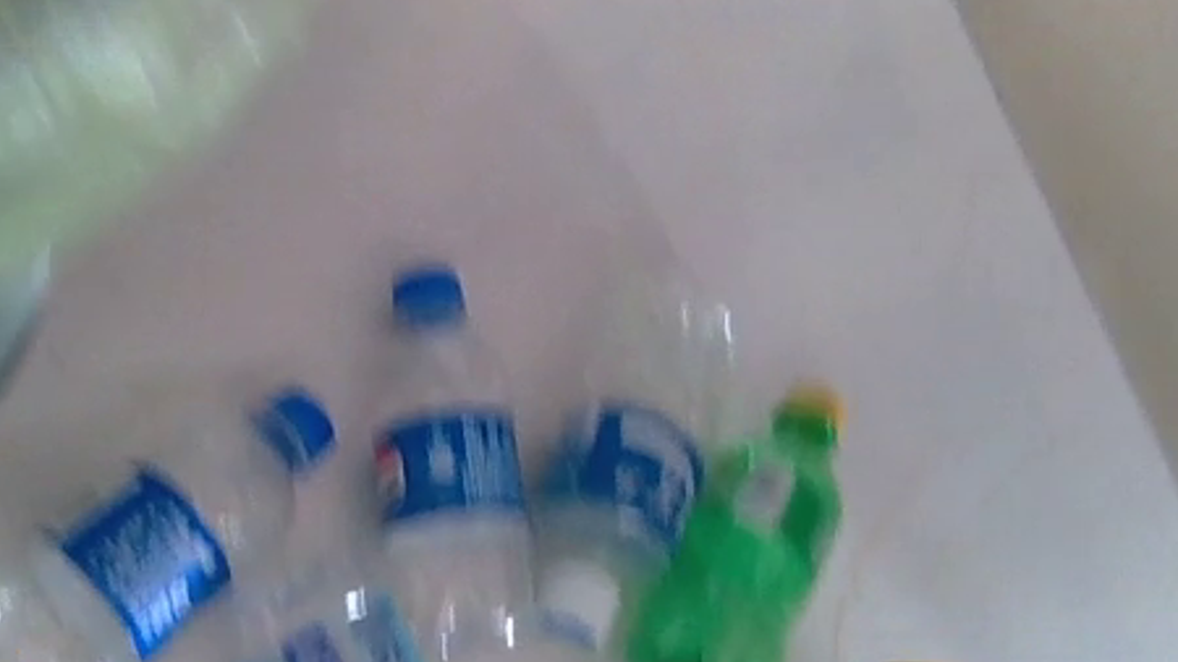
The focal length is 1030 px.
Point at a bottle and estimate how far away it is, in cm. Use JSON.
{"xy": [448, 469], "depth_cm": 38.4}
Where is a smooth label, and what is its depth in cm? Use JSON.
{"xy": [140, 542], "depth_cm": 33.1}
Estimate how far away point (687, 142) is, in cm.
56.7
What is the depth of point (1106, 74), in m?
0.707
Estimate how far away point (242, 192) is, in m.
0.455
